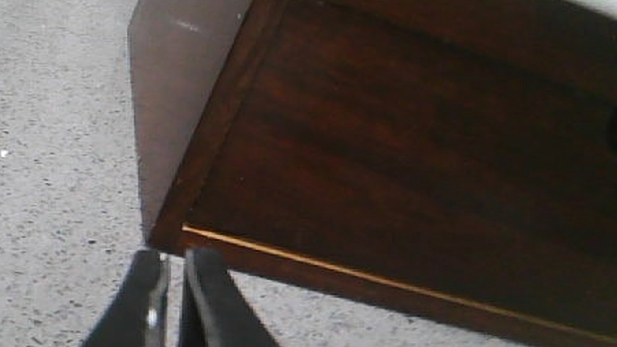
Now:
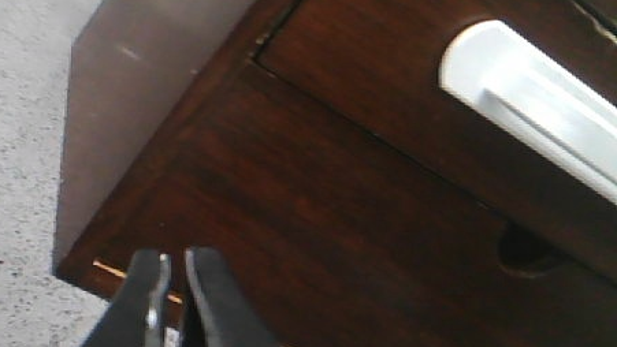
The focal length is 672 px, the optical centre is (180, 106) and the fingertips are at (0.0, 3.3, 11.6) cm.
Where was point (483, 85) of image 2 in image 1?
out of view
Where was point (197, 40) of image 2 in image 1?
out of view
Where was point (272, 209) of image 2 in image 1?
[351, 142]
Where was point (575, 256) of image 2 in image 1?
out of view
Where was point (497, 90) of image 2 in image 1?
out of view
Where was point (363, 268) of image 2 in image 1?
[461, 186]
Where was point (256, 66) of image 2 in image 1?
out of view
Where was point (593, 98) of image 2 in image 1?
out of view
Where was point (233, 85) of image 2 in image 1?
[281, 21]
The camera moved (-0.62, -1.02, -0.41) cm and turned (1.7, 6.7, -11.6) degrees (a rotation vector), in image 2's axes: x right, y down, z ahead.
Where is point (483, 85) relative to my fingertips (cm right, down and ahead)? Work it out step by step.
Same point in image 1: out of view, so can't triangulate
Depth by eye ≈ 24.4 cm
Right of the camera = (x - centre x) · depth / focal length = (483 - 180) · 24.4 / 672 = 11.0 cm
Down from the camera = (y - centre y) · depth / focal length = (85 - 106) · 24.4 / 672 = -0.8 cm
From the fingertips = (right, down, depth) - fingertips = (11.0, -0.8, 24.4) - (0.0, 3.3, 11.6) = (11.0, -4.1, 12.8) cm
Between the fingers? no
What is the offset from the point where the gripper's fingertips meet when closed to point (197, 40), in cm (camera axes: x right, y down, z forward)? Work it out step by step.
Same point in image 1: out of view, so can't triangulate
Depth by eye ≈ 25.7 cm
Right of the camera = (x - centre x) · depth / focal length = (197 - 180) · 25.7 / 672 = 0.7 cm
Down from the camera = (y - centre y) · depth / focal length = (40 - 106) · 25.7 / 672 = -2.5 cm
From the fingertips = (right, down, depth) - fingertips = (0.7, -2.5, 25.7) - (0.0, 3.3, 11.6) = (0.7, -5.8, 14.1) cm
Between the fingers? no
